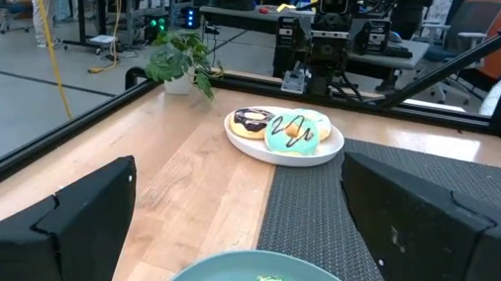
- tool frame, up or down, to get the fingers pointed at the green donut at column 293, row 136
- down
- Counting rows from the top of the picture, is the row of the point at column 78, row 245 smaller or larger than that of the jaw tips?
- larger
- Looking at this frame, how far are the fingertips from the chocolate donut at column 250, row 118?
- approx. 43.8cm
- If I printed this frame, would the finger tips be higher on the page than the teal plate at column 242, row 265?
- yes
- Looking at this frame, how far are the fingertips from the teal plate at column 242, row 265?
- approx. 21.9cm
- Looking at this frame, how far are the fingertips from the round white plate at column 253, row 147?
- approx. 36.8cm
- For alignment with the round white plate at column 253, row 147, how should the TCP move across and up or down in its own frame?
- right 5.8cm, then down 16.3cm
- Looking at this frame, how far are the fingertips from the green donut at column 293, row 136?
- approx. 39.4cm
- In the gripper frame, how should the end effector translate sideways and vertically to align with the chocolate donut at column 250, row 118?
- right 6.3cm, then down 14.9cm
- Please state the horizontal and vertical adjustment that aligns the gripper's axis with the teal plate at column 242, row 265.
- right 2.1cm, then down 17.8cm
